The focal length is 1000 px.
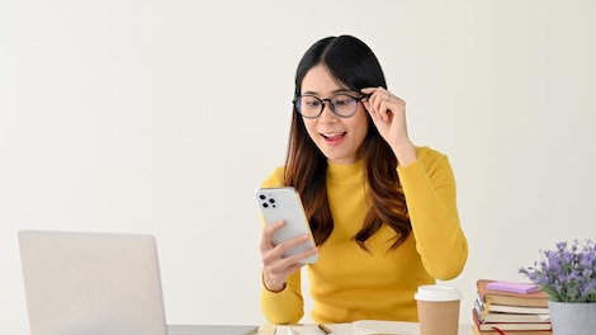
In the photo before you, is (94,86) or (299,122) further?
(94,86)

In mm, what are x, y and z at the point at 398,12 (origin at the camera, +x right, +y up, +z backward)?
(386, 595, -3817)

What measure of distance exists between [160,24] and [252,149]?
2.00 ft

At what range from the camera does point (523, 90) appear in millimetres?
3739

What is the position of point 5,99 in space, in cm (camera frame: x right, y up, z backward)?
(-116, 27, -402)

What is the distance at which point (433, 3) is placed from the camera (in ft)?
12.5

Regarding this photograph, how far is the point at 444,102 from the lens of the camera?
3.78m

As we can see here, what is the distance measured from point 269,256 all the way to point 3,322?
2201mm

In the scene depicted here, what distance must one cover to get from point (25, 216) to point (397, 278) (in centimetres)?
201

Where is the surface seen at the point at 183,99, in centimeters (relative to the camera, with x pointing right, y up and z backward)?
(-45, 26, -391)

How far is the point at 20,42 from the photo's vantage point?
4.01 meters

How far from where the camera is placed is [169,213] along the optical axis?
3914mm

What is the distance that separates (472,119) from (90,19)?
1545 mm

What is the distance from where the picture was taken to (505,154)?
3.75 metres

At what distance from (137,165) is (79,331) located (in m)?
2.20

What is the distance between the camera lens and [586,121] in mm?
3718

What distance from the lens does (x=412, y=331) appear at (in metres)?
2.00

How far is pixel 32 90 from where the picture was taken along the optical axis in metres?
4.01

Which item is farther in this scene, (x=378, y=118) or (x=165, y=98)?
(x=165, y=98)

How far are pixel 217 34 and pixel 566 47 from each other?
1.33 meters

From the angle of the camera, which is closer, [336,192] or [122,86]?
[336,192]
